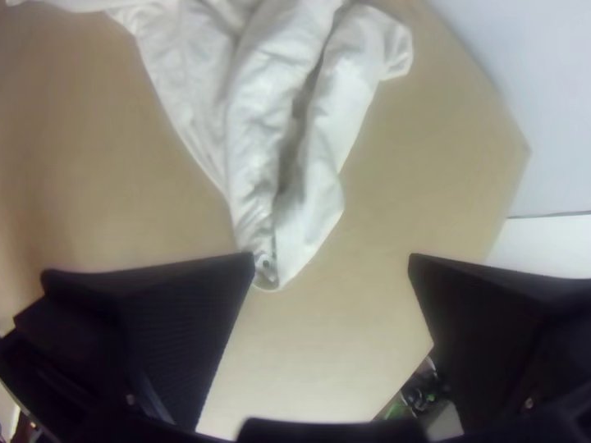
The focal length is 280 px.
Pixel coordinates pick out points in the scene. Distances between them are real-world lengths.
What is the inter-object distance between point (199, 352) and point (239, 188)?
15.5 cm

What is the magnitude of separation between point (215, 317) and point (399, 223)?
0.788 feet

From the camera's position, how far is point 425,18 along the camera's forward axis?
30.0 cm

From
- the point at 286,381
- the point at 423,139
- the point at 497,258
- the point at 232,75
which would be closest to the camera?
the point at 232,75

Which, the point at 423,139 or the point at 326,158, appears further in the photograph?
the point at 423,139

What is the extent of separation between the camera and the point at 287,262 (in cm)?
22.9

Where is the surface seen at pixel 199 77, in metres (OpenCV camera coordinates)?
(-0.090, -0.125, 0.219)

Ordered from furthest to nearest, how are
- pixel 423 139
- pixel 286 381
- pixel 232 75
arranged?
pixel 423 139 → pixel 286 381 → pixel 232 75

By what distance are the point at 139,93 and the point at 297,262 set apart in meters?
0.21

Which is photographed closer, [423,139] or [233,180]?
[233,180]

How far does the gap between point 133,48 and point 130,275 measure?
27.1cm

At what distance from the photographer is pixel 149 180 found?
0.738ft

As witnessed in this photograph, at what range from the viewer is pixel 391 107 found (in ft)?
0.93

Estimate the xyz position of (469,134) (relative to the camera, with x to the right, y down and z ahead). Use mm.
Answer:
(230, -113, 311)

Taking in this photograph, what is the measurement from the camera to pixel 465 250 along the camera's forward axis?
1.006 ft

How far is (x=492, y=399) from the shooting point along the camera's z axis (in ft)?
0.17

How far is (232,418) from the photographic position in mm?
239

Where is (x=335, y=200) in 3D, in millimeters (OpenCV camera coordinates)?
(32, -17, 225)

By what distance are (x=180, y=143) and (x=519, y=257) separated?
1.06m

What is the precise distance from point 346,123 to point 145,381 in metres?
0.23

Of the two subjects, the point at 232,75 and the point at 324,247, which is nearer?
the point at 232,75

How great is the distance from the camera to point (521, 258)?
763mm

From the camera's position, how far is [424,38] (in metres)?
0.30
